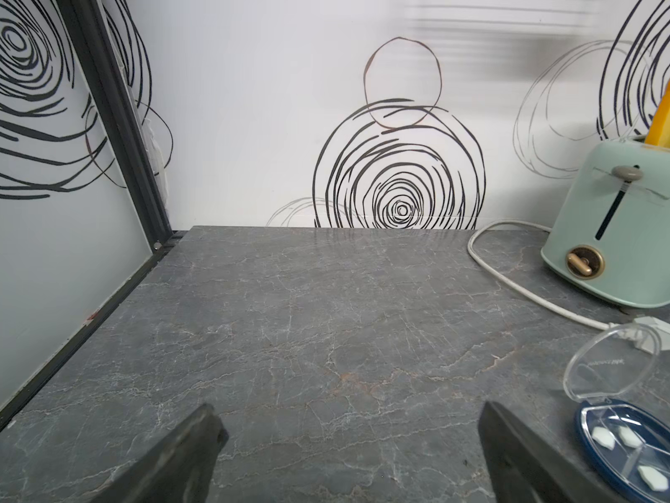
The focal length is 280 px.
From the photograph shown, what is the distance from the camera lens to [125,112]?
0.414m

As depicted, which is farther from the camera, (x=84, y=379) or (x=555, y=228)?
(x=555, y=228)

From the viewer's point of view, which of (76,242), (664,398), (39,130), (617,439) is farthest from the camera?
(76,242)

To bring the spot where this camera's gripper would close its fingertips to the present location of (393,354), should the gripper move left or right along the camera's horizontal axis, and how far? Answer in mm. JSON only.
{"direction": "right", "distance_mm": 52}

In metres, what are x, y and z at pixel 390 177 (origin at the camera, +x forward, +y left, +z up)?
(0.490, -0.098, 0.121)

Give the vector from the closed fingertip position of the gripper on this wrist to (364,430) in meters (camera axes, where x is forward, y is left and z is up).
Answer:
(0.118, -0.018, -0.077)

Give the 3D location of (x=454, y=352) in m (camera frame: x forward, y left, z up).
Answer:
(0.268, -0.117, -0.092)

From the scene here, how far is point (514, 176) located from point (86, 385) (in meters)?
0.630

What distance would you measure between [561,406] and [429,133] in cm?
38.3

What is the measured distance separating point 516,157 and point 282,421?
0.520 meters

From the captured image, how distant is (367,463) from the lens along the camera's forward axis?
194 mm

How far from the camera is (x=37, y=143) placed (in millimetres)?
321

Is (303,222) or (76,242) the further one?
(303,222)

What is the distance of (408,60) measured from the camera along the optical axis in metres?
0.410

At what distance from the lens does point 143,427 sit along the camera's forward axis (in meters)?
0.220

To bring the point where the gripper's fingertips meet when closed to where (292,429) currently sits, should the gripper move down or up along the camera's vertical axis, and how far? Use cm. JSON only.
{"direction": "down", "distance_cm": 7.6}

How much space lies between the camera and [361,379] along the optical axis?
24.7cm

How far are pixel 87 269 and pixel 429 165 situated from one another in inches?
20.30

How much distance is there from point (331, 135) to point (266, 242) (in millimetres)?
192

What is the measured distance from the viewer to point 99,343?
287 mm

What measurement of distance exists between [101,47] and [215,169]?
18.6 cm

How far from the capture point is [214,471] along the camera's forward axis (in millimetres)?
194

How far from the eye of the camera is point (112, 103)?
40.0cm

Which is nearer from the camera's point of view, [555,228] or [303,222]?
[555,228]

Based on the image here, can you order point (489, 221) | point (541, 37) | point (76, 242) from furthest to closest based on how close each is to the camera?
point (489, 221), point (541, 37), point (76, 242)

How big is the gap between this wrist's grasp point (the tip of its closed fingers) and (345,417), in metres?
0.145

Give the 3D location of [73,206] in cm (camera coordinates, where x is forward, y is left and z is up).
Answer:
(35.9, 31.8, 5.2)
